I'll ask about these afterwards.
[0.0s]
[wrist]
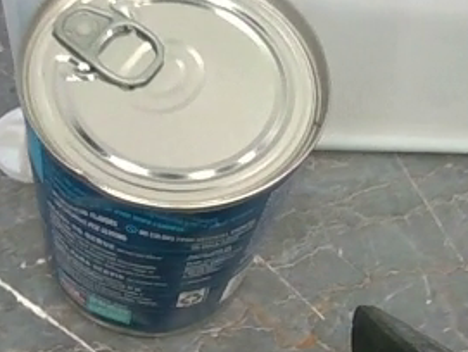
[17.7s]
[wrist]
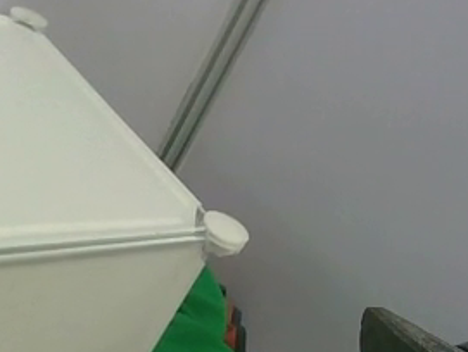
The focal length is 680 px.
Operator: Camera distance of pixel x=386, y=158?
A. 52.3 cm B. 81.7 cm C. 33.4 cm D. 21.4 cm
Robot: B. 81.7 cm
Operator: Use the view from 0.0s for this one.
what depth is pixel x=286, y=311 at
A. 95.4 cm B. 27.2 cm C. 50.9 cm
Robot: B. 27.2 cm
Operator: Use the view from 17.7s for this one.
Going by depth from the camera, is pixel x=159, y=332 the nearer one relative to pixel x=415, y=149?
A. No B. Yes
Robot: B. Yes
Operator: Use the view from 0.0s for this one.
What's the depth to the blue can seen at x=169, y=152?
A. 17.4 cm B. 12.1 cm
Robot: A. 17.4 cm
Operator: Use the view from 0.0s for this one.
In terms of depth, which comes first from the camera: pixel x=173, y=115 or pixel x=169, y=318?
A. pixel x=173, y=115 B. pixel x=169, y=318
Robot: A. pixel x=173, y=115
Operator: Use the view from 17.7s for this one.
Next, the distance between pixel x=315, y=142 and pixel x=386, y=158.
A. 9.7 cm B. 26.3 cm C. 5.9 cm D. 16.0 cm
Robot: A. 9.7 cm
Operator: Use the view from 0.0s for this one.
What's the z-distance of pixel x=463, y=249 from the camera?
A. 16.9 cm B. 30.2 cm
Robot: B. 30.2 cm
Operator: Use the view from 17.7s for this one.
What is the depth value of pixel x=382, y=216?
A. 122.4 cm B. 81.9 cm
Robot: B. 81.9 cm
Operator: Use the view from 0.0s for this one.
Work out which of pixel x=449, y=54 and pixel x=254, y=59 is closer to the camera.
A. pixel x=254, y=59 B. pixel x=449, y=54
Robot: A. pixel x=254, y=59
